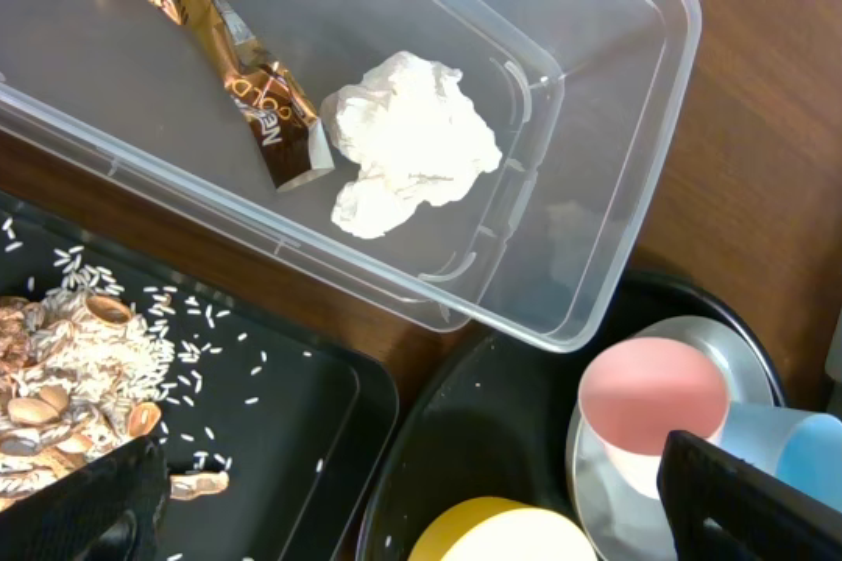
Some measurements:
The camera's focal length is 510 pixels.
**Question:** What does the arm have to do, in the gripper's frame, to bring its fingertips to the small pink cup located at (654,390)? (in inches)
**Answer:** 5.5 inches to the right, 4.6 inches down and 6.6 inches forward

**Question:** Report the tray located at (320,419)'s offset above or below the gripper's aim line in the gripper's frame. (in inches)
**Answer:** 4.7 inches down

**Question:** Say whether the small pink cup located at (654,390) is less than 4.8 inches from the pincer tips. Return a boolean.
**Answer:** false

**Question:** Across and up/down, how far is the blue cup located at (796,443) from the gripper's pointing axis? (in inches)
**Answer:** 9.5 inches to the right and 6.3 inches down

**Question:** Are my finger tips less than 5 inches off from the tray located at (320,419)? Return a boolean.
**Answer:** false

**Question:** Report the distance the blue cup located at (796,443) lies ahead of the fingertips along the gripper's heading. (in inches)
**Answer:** ~6.7 inches

